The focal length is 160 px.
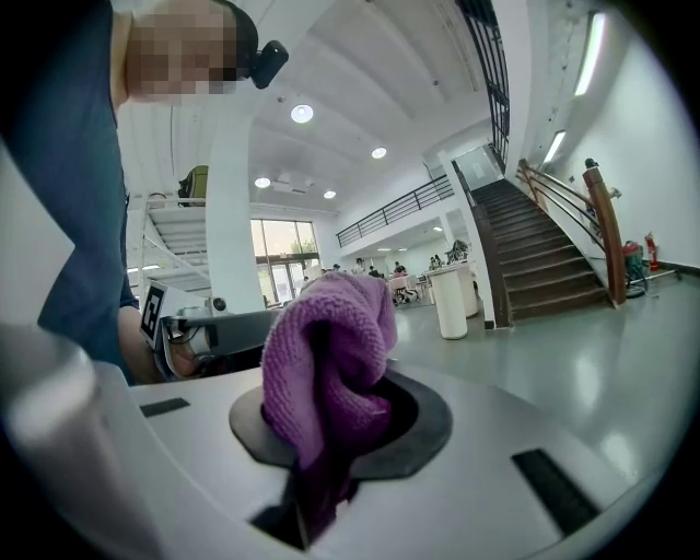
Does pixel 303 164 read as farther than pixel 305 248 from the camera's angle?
No

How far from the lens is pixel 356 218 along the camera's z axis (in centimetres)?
742.3

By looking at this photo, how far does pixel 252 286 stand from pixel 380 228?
633.8 cm

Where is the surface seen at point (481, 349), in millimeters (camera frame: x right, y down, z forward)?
(1159, 636, 1132)

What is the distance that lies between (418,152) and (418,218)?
8.873 ft

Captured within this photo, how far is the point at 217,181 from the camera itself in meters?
0.74

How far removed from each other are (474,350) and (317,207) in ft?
25.43

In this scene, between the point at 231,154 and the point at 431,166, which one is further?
the point at 431,166

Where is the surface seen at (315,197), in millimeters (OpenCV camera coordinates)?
(-1474, -3582, 7014)

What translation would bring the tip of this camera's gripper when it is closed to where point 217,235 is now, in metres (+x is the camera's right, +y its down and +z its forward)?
(-0.694, -0.270, 0.631)

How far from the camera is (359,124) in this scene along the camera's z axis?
12.863ft

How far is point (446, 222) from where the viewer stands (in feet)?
15.56

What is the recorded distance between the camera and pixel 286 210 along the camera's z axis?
663.2cm

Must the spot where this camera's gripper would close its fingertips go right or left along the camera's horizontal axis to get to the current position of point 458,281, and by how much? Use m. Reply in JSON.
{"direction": "right", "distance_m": 1.144}

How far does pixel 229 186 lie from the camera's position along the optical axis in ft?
2.57

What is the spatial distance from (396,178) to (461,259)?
190.53 inches

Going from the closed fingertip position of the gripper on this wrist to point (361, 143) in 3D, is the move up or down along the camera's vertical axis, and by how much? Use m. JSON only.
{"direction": "up", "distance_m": 4.539}

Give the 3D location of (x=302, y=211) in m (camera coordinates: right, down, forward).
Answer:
(-2.079, -2.949, 7.111)

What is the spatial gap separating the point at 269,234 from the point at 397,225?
5224 millimetres

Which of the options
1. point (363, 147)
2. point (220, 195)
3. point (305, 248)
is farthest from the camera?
point (305, 248)

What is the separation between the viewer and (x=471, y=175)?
482.9cm

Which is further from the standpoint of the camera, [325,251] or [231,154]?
[325,251]

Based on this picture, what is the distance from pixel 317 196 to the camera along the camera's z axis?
697.1 centimetres

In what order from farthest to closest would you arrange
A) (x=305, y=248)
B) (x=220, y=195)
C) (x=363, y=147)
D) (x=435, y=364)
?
(x=305, y=248)
(x=363, y=147)
(x=435, y=364)
(x=220, y=195)

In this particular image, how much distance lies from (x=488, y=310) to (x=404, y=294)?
2825 millimetres

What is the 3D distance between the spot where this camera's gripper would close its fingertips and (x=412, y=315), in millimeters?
3093

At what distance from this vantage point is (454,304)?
149.5cm
